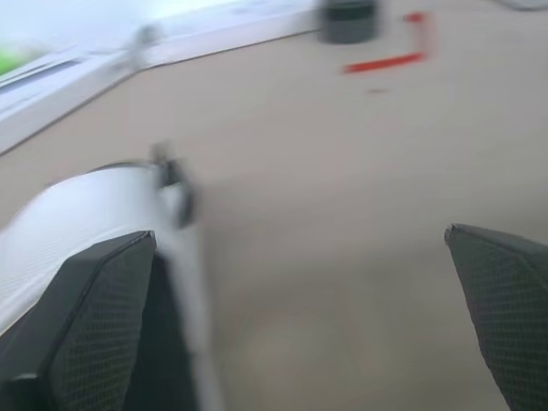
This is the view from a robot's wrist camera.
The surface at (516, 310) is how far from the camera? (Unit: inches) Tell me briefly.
Along the camera's viewing axis, the surface at (516, 310) is 3.0 in out.
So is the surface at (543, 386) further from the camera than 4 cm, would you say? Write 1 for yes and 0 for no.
1
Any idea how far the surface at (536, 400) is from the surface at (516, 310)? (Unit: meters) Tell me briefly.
The distance of the surface at (536, 400) from the surface at (516, 310) is about 0.015 m.
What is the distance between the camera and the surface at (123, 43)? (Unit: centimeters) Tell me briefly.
From the viewpoint of this photo, the surface at (123, 43) is 53.6 cm away.
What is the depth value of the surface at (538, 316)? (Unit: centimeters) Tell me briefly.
Seen from the camera, the surface at (538, 316) lies at a depth of 6.9 cm.
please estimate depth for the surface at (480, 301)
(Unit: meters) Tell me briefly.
The range from the camera to the surface at (480, 301) is 0.089 m.
